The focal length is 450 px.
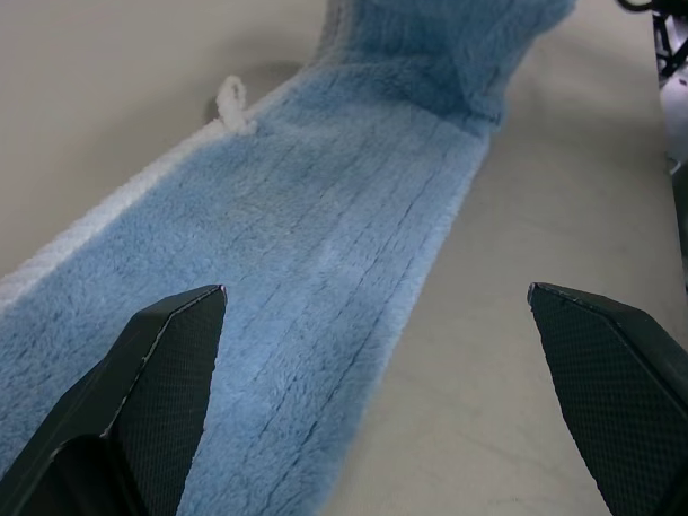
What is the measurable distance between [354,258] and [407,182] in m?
0.05

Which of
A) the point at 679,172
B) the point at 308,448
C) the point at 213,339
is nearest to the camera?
the point at 213,339

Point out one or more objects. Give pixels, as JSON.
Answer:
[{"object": "small white loop tag", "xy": [234, 101]}]

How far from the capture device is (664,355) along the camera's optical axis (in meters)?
0.07

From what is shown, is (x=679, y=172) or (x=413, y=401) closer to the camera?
(x=413, y=401)

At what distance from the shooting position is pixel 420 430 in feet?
0.47

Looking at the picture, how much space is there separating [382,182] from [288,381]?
0.10 m

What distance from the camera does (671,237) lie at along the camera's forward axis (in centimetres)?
23.2

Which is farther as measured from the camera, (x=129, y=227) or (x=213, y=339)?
(x=129, y=227)

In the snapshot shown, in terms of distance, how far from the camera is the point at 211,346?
93 mm

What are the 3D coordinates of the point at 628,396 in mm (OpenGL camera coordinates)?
(44, -21, -69)

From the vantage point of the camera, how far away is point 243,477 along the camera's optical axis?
115mm

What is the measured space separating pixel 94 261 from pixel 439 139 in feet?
0.54

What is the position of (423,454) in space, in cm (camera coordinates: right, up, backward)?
(2.5, -6.1, -13.9)

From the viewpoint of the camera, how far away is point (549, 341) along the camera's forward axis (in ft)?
0.31

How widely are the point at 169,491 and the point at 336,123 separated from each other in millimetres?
176

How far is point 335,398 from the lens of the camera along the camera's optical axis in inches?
5.37

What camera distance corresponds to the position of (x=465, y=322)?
0.17 metres
